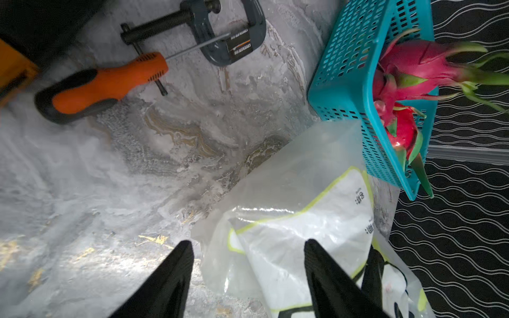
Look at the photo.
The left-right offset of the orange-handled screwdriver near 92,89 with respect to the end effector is 0.104 metres to the left.
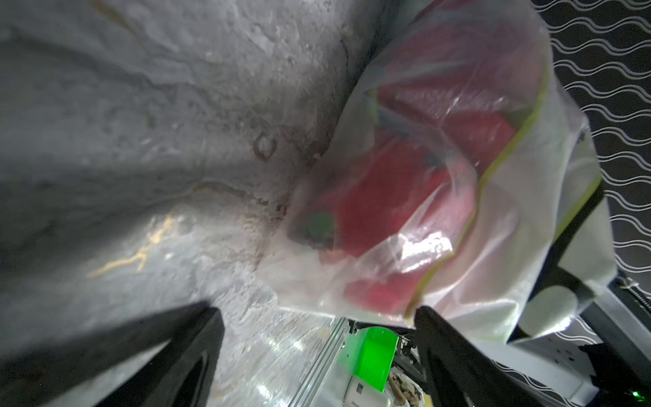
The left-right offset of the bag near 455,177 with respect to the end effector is 0.055 metres to the right.
